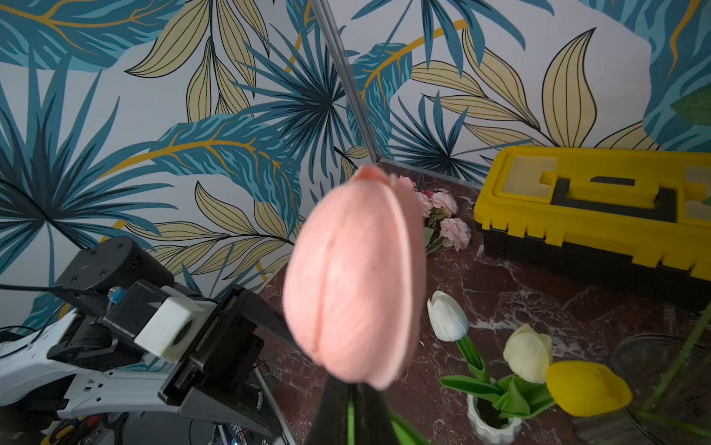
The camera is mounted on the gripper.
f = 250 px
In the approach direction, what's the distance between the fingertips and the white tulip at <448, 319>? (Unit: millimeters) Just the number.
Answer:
116
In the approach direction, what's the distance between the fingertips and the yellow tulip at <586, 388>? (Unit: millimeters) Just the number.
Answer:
45
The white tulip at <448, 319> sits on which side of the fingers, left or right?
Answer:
right
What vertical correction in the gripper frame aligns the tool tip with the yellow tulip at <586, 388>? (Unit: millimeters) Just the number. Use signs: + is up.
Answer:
-88
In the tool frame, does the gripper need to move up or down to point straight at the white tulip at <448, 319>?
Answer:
down
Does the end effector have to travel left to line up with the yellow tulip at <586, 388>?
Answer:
no
